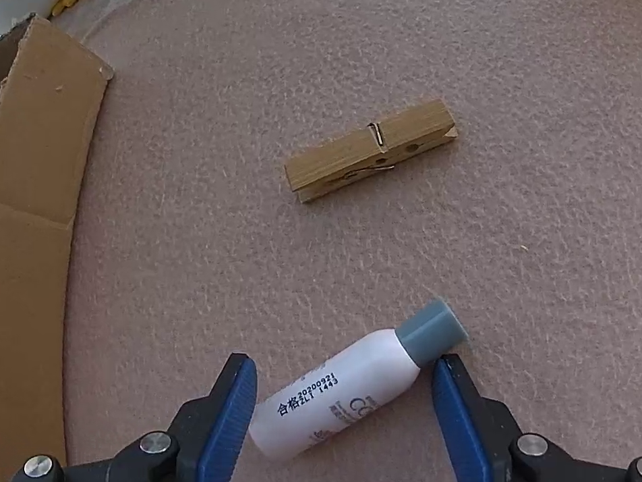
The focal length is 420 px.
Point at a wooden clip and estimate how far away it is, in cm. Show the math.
Position in the image: (417, 129)
Opposite edges: (288, 181), (453, 118)
Size in pixels = √((453 - 288)² + (181 - 118)²) = 177 px
Physical size ≈ 5.8 cm
Distance from the camera = focal length · physical size / size in pixels = 420 · 5.8 / 177 = 13.8 cm
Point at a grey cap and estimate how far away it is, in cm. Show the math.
Position in the image: (432, 330)
Opposite edges: (404, 349), (455, 316)
Size in pixels = √((455 - 404)² + (349 - 316)²) = 61 px
Physical size ≈ 1.7 cm
Distance from the camera = focal length · physical size / size in pixels = 420 · 1.7 / 61 = 11.7 cm
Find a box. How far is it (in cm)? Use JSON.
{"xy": [1, 169], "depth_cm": 13.2}
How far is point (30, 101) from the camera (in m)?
0.144
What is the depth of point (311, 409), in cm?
11.4
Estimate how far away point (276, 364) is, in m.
0.140
